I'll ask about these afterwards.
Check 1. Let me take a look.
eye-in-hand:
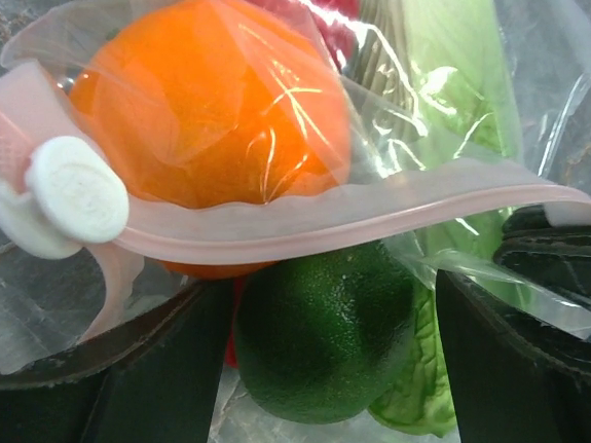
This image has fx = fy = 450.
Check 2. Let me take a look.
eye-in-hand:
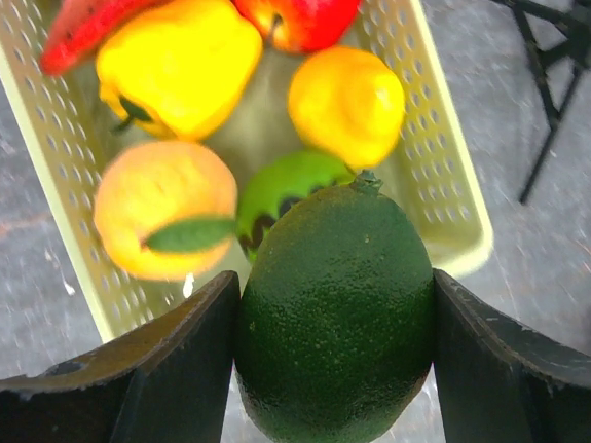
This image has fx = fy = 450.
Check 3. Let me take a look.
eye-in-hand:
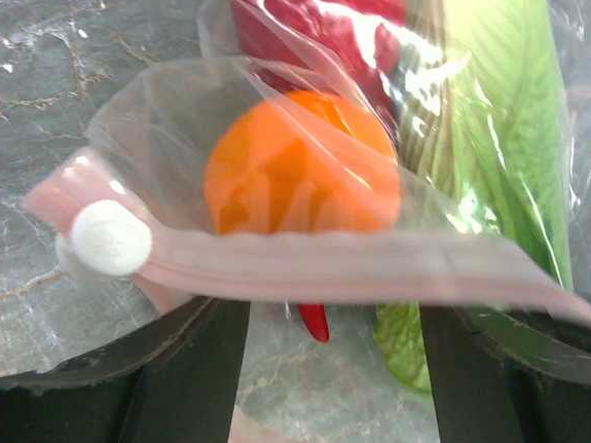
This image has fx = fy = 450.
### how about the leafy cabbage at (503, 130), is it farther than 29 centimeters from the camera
No.

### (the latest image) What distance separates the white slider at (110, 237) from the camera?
10.9 centimeters.

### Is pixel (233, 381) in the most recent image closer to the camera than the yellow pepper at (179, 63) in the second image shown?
Yes.

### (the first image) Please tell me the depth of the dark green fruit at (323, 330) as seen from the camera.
12.8 centimeters.

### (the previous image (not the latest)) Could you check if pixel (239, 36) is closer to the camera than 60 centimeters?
Yes.

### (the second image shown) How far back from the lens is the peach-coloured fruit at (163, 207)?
22.1 centimeters.

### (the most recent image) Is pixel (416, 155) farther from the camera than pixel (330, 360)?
No.

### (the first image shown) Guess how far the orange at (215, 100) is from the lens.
10.4 centimeters.

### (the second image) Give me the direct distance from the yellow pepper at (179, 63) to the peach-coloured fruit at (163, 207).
7.8 centimeters.

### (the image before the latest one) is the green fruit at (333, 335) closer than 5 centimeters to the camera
No.

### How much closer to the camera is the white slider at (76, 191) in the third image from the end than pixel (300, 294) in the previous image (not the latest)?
3.1 centimeters.

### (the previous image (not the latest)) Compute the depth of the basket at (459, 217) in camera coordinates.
25.8 centimeters.

